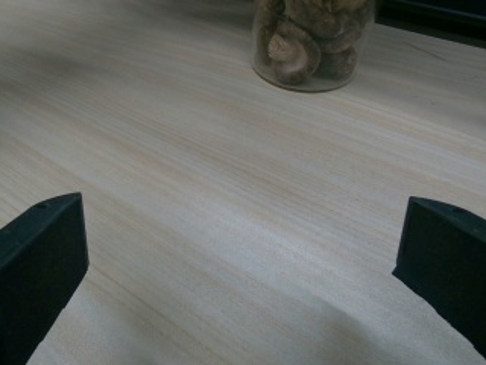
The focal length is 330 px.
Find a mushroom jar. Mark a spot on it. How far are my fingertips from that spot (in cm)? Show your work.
Where the fingertips would meet: at (236, 207), depth ≈ 11.2 cm
Mushroom jar: at (310, 32), depth ≈ 16.5 cm
Ahead = object depth - fingertip depth = 16.5 - 11.2 = 5.3 cm
Right of the fingertips ≈ 4.2 cm
Down from the fingertips ≈ -8.4 cm
Straight-line distance = √(ahead² + right² + down²) = √(5.3² + 4.2² + (-8.4)²) = 10.8 cm
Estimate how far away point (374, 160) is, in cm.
15.4
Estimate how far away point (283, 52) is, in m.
0.177
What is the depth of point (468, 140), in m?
0.161
